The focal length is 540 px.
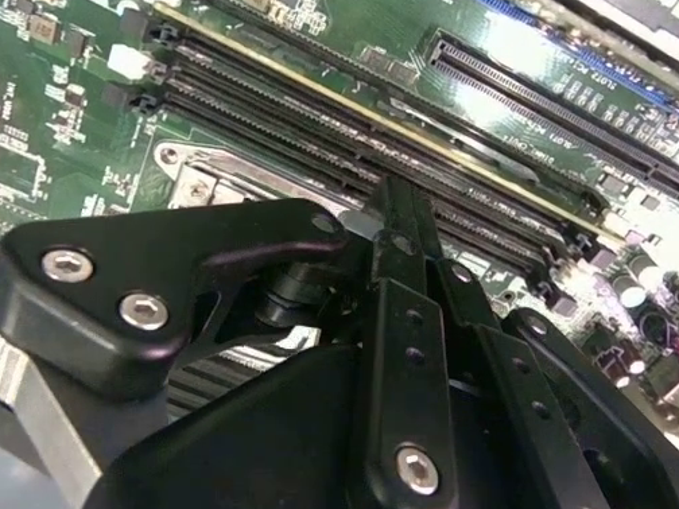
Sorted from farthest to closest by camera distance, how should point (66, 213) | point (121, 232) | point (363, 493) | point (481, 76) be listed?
point (66, 213) > point (481, 76) > point (121, 232) > point (363, 493)

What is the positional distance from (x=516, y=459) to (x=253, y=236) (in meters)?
0.058

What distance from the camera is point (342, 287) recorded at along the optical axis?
11.6cm

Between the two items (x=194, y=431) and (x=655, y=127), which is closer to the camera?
(x=194, y=431)

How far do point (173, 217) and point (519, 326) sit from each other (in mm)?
77

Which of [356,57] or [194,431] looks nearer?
[194,431]

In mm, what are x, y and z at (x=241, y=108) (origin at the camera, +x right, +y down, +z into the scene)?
(-29, -44, 161)

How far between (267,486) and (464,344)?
55 mm

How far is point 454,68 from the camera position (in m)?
0.143

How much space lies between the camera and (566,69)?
0.151m

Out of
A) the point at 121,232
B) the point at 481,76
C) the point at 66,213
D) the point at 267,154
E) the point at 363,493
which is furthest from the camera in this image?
the point at 66,213

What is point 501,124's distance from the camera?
16.1cm

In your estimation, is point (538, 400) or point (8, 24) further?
point (8, 24)

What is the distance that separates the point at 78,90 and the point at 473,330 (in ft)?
0.456

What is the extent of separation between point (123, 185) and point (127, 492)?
143 millimetres

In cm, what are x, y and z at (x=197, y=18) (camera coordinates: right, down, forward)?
(-3.5, -5.8, 13.0)

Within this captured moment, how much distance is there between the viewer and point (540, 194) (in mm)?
168

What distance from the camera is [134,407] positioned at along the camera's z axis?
74 mm

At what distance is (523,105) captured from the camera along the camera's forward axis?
0.146 m

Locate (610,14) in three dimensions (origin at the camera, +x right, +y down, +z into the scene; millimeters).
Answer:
(43, -38, 80)

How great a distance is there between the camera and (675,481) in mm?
87

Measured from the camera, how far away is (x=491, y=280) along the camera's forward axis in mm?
190

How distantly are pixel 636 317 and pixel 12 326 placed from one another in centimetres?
19.7
